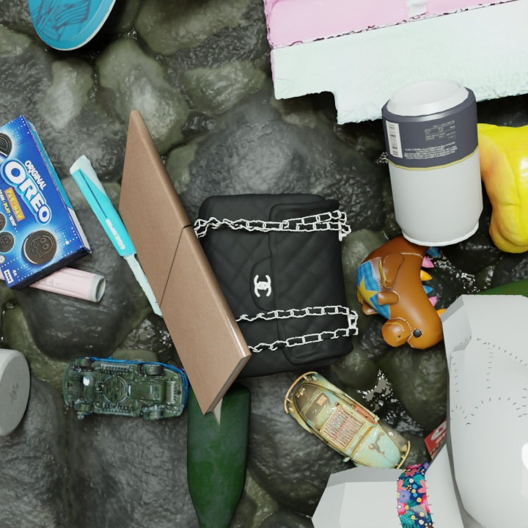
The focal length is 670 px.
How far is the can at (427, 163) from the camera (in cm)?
51.4
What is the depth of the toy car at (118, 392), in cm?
61.8
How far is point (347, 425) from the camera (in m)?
0.545
